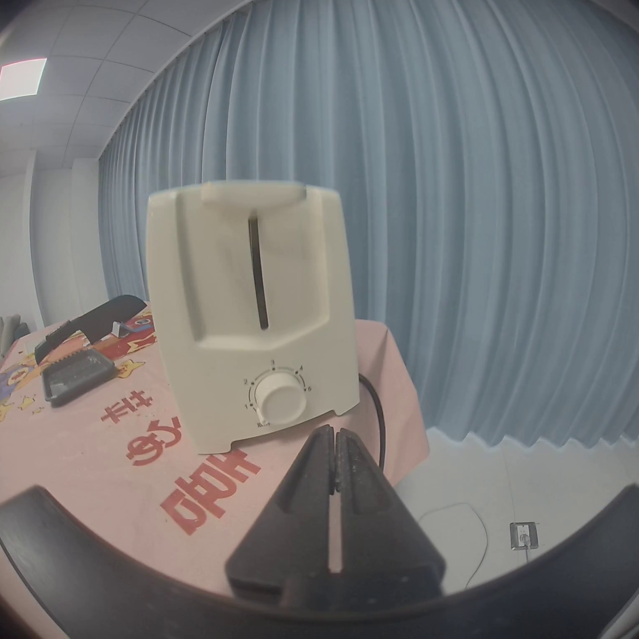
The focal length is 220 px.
Q: Determine the physical width of the round knob located at (282, 398). Give it in inches. Return JSON.
A: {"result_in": 1.2}
